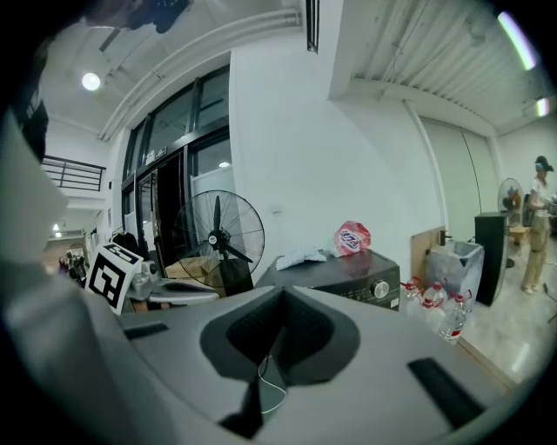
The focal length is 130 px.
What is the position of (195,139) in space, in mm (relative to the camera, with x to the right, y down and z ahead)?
(-1385, -1288, 1653)

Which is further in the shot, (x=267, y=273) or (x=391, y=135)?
(x=391, y=135)

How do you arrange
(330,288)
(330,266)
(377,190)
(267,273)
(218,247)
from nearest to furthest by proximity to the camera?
(330,288) → (330,266) → (267,273) → (218,247) → (377,190)

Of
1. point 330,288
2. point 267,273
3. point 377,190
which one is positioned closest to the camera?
point 330,288

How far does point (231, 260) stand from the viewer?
1.109 m

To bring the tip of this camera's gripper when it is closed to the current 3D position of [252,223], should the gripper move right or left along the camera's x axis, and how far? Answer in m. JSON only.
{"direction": "left", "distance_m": 0.238}

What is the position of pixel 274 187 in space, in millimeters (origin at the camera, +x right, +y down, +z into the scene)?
(-82, -326, 1248)

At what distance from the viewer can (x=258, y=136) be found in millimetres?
1260

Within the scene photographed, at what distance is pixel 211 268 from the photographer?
1331 mm

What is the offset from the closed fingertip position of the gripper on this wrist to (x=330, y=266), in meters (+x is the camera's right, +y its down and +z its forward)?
(0.233, 0.165, 0.484)

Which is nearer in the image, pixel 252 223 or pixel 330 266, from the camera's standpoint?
pixel 330 266

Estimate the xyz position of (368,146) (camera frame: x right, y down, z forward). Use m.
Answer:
(0.890, -0.777, 1.120)

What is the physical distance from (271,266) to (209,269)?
93.8cm

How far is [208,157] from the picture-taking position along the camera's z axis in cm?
183.0

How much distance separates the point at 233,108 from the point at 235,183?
1.041m

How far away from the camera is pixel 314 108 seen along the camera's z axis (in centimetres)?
117.7

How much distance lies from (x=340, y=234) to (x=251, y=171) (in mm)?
1037

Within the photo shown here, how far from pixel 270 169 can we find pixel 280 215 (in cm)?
46.3

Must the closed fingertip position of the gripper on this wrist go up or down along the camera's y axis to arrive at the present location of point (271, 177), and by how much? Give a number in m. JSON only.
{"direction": "up", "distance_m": 0.477}

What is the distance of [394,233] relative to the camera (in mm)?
1094

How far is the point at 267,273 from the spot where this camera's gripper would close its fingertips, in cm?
60.2

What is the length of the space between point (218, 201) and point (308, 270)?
842 mm

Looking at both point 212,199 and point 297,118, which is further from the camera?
point 297,118

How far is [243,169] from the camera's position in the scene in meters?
1.282

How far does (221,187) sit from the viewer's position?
168.3cm

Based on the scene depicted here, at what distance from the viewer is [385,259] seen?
1.598 feet

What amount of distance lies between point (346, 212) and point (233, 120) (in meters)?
1.640
